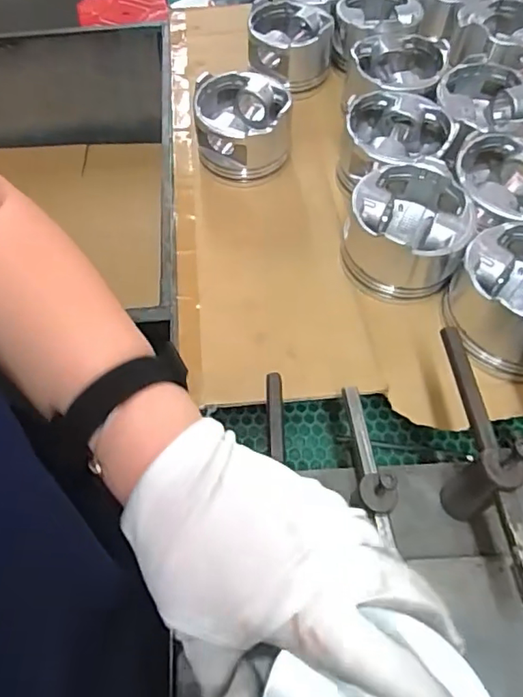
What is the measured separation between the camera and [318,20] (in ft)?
1.927

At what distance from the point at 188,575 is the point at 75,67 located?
4.145 ft

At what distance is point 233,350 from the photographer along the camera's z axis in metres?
0.479

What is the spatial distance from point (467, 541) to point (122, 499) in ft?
0.757

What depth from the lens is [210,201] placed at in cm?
54.8

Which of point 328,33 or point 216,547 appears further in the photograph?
point 328,33

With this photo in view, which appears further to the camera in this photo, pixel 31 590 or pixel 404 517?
pixel 404 517

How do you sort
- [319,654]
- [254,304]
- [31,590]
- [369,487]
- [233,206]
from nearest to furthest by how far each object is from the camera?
[31,590] → [319,654] → [369,487] → [254,304] → [233,206]

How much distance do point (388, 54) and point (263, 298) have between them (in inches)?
13.58

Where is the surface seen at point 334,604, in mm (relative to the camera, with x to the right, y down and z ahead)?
(29, 102, 263)

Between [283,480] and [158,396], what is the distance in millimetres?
79

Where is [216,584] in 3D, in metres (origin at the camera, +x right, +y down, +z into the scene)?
(-0.023, 0.098, 0.264)

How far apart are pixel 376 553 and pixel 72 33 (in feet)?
4.096

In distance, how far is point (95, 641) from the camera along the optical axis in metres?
0.249

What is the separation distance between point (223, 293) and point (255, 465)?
22.9 centimetres

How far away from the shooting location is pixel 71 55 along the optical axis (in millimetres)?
1111

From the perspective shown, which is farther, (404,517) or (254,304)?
(254,304)

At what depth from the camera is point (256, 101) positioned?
55.0cm

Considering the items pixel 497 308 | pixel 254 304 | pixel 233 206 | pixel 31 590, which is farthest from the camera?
pixel 233 206

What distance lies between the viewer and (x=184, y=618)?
0.903ft

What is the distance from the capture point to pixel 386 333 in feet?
1.584

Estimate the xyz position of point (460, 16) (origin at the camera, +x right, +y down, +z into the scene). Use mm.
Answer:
(245, -409, 588)

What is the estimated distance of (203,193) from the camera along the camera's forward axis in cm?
55.3
